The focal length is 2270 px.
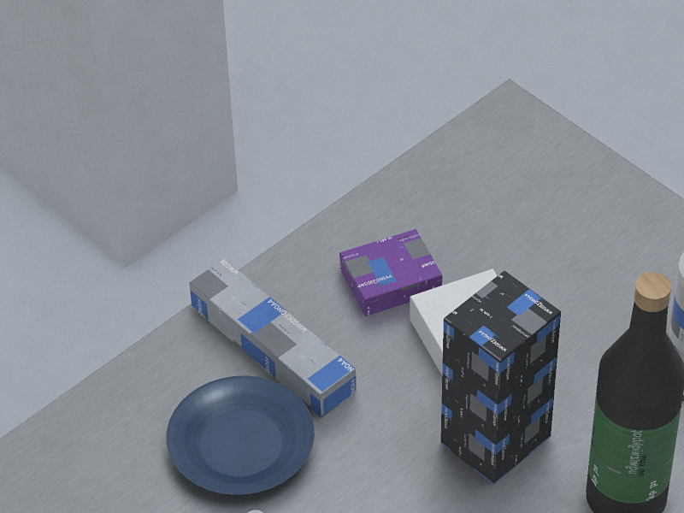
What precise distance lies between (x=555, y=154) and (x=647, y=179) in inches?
4.02

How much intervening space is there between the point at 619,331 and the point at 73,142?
1385mm

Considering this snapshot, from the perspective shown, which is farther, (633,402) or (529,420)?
(529,420)

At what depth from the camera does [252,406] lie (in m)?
2.20

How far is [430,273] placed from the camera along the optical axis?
2281mm

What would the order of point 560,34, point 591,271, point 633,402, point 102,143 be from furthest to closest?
point 560,34
point 102,143
point 591,271
point 633,402

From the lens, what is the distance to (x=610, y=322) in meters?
2.27

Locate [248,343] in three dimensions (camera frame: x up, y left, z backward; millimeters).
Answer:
(-85, 92, -2233)

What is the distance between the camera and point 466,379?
6.776 ft

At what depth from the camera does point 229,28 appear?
392.4cm

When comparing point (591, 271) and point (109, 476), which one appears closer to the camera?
point (109, 476)

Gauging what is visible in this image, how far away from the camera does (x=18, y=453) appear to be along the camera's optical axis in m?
2.18

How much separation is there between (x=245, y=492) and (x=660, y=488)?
0.38 m

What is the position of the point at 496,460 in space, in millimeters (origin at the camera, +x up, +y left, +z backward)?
(-190, -143, -2113)

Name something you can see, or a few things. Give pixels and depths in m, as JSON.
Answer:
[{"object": "plate", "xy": [240, 435], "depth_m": 2.180}]

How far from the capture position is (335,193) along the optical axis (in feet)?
12.02

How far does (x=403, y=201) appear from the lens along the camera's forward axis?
2.38 m

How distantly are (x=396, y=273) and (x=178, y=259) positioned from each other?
1.33 meters
